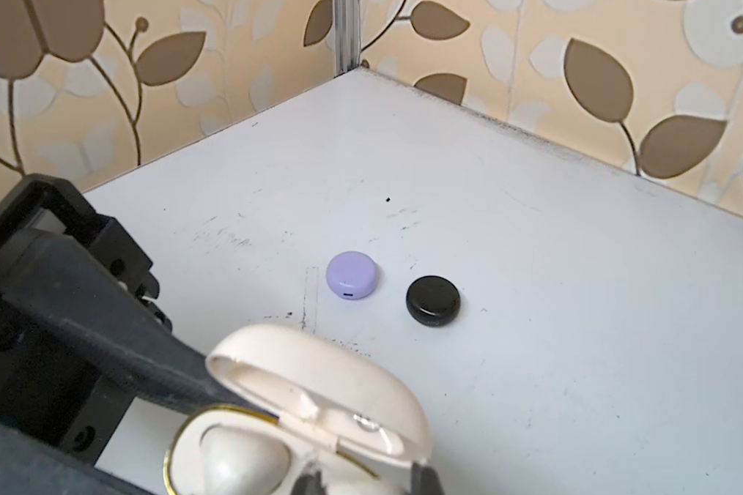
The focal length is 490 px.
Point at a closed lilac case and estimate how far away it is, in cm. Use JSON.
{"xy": [349, 274], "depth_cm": 46.4}
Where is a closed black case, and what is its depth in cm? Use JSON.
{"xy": [431, 297], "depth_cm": 44.1}
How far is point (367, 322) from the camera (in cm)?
44.2
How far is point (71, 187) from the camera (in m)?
0.160
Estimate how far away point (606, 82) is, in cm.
63.0
